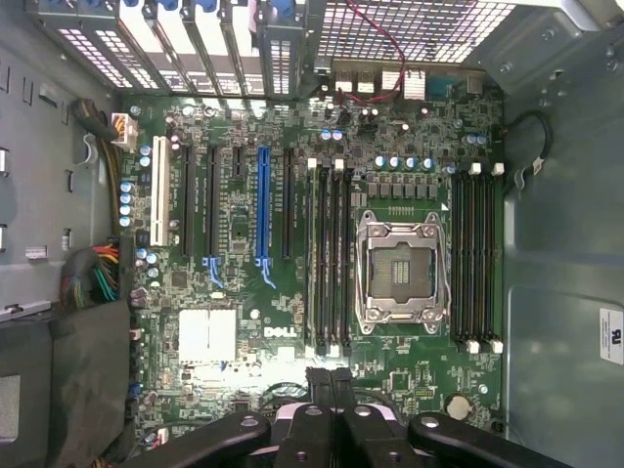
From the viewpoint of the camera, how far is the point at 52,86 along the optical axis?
0.233 metres

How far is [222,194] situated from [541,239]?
9.99 inches

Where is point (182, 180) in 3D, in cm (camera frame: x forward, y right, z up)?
(31.6, -10.6, 4.4)

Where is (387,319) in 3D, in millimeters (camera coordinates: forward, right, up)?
(322, 63, -71)

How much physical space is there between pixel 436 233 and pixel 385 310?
0.079 metres

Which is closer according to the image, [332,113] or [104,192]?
[104,192]

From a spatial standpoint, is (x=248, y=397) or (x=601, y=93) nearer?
(x=601, y=93)

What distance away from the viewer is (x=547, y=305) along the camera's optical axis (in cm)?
28.1

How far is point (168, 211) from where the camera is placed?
31.4cm

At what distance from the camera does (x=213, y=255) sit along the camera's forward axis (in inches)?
12.37

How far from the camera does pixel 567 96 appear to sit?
263 millimetres

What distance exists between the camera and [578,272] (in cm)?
25.2

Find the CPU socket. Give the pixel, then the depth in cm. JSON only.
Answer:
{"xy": [402, 268], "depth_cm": 32.6}

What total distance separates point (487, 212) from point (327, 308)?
16.1cm

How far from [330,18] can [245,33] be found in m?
0.056

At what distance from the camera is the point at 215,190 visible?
1.045 ft

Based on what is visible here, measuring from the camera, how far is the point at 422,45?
0.898 ft

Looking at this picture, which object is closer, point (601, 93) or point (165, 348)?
point (601, 93)
